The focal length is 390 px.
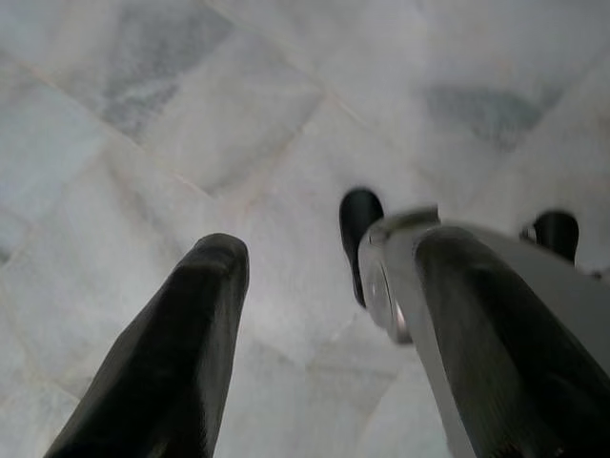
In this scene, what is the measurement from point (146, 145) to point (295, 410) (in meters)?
0.51

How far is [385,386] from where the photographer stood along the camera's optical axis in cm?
65.9

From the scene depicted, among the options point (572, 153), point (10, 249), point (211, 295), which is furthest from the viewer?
point (10, 249)

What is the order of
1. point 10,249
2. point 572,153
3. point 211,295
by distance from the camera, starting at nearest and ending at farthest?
point 211,295
point 572,153
point 10,249

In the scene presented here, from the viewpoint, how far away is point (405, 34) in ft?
1.92

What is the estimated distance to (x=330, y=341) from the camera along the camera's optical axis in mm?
649

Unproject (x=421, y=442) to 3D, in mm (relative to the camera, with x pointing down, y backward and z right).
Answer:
(367, -668, 191)

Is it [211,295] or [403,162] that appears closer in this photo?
[211,295]

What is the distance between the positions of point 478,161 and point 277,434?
567 mm

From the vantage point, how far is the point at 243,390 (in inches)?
26.16

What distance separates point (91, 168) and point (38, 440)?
0.50 metres

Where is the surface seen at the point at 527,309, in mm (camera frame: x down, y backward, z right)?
(14, -66, 37)

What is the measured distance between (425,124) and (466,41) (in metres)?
0.14

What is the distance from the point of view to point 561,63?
22.93 inches

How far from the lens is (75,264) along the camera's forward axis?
660 millimetres

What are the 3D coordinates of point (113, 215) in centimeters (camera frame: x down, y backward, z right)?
(-2.5, -64.7, -33.2)

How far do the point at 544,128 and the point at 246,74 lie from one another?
470 millimetres

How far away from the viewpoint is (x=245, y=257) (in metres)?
0.10

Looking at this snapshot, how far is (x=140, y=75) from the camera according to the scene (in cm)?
61.5

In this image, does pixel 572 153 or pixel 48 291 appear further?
pixel 48 291

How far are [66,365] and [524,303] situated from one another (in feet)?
2.64

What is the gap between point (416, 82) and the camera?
0.59 m
